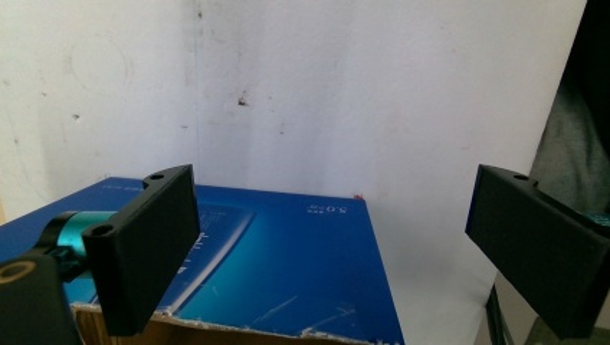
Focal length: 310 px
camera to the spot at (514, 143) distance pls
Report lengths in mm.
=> Its depth is about 271 millimeters.
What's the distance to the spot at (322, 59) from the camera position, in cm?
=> 25.8 centimeters or so.
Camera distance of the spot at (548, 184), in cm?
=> Around 38.6 centimeters.
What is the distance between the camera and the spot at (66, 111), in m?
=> Its depth is about 0.283 meters.
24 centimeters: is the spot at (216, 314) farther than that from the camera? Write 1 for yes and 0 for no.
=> 0
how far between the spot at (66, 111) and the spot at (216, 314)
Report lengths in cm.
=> Roughly 25.3 centimeters.
